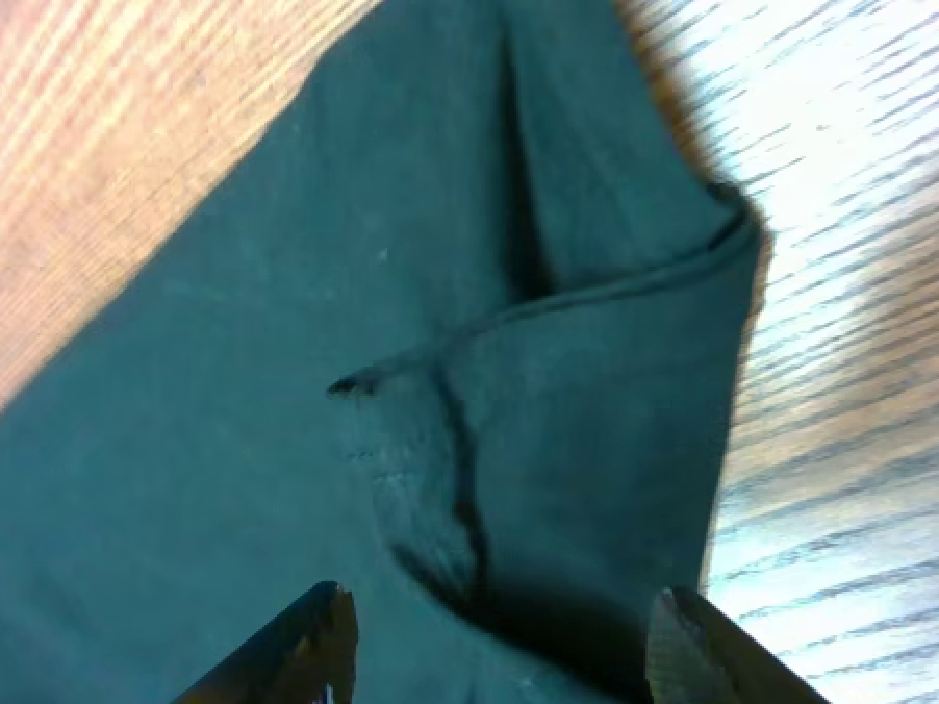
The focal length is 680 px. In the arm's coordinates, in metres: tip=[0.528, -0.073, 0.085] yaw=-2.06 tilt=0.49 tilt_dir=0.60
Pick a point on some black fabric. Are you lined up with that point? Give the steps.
Black fabric: pixel (388, 396)
Spot straight below the gripper: (641, 452)
Gap right in the image ≈ -0.067 m
Gap up in the image ≈ 0.009 m
Image right, in the arm's axes = (cos(yaw), sin(yaw)) = (cos(-2.06), sin(-2.06)) = (-0.470, -0.883)
Image up, in the arm's axes = (-sin(yaw), cos(yaw)) = (0.883, -0.470)
Move = gap right × image right + gap up × image up = -0.067 × (-0.470, -0.883) + 0.009 × (0.883, -0.470) = (0.039, 0.055) m
Target = tip + move = (0.528, -0.073) + (0.039, 0.055) = (0.567, -0.018) m
Length of the move = √(0.039² + 0.055²) = 0.067 m
Lined up (within 0.02 m)? 0.067 ≥ 0.02, so no
